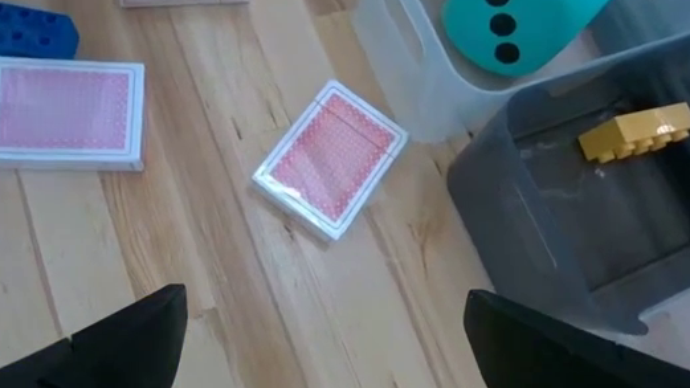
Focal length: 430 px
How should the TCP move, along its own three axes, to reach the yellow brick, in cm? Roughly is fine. Right: 23 cm, up: 2 cm and forward: 20 cm.
